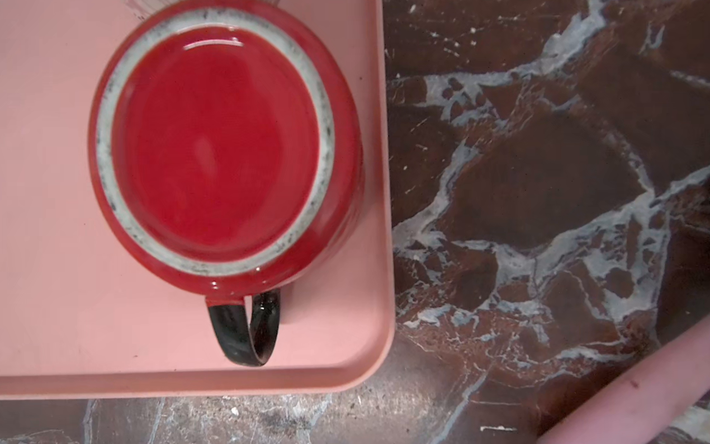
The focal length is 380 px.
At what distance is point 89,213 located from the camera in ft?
0.63

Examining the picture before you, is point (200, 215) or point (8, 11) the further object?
point (8, 11)

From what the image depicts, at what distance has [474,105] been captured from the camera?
0.642 feet

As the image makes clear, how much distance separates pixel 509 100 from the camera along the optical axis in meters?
0.20

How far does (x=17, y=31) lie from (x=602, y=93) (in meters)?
0.30

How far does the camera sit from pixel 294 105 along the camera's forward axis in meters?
0.11

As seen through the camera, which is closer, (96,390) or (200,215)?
(200,215)

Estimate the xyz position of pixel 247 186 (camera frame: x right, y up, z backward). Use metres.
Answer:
(-0.032, 0.009, -0.108)

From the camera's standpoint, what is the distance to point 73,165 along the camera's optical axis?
194mm

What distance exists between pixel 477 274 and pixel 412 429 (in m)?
0.08

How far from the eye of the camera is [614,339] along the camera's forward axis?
192 mm

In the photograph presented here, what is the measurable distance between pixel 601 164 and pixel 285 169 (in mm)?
161

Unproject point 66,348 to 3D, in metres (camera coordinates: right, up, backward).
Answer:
(-0.163, -0.066, -0.191)

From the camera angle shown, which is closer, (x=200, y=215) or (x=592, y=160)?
(x=200, y=215)

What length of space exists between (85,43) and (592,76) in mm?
251

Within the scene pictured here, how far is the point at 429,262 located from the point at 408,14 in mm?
112

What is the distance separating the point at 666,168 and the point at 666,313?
6.4cm

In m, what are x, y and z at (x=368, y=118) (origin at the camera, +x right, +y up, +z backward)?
(0.005, 0.045, -0.190)

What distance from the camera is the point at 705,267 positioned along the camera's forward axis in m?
0.19

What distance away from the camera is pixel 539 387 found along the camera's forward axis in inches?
7.55

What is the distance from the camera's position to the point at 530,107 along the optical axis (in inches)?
7.70
